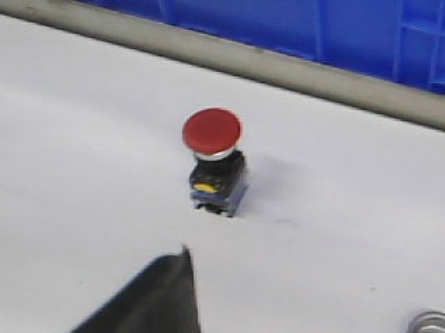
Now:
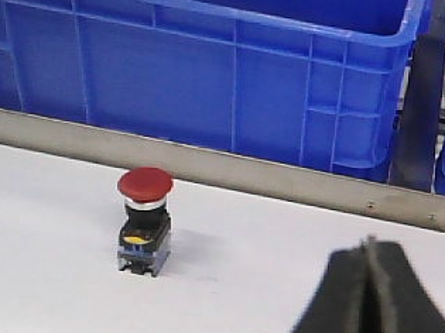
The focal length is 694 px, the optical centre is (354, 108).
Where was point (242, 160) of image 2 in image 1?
[329, 71]
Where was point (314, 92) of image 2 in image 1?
[410, 6]
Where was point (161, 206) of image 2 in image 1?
[231, 153]
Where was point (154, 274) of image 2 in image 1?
[230, 214]
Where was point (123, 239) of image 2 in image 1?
[193, 184]
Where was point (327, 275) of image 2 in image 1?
on the gripper
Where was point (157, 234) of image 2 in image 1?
[228, 181]
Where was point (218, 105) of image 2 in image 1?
[300, 11]
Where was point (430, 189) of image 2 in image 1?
out of view
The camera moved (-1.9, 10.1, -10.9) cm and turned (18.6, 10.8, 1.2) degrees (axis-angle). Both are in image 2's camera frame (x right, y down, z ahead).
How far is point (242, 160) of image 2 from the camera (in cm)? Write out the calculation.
In image 1: (329, 71)
Lens distortion: small
With the camera's turn undone = (329, 71) rotated by (-18.6, -10.8, -1.2) degrees = (193, 306)
Disparity in y = 306 − 160 = 146 px
Pixels from centre = 306 − 108 = 198 px
Depth = (focal length × move down − pixels from centre × move ahead) / disparity = (694 × 10.1 − 198 × (-10.9)) / 146 = (7009.4 − (-2158.2)) / 146 = 9167.6 / 146 = 62.8 cm
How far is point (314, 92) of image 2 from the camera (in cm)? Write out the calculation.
In image 1: (410, 6)
Lens distortion: small
With the camera's turn undone = (410, 6) rotated by (-18.6, -10.8, -1.2) degrees = (278, 234)
Disparity in y = 234 − 92 = 142 px
Pixels from centre = 234 − 108 = 126 px
Depth = (focal length × move down − pixels from centre × move ahead) / disparity = (694 × 10.1 − 126 × (-10.9)) / 142 = (7009.4 − (-1373.4)) / 142 = 8382.8 / 142 = 59.0 cm
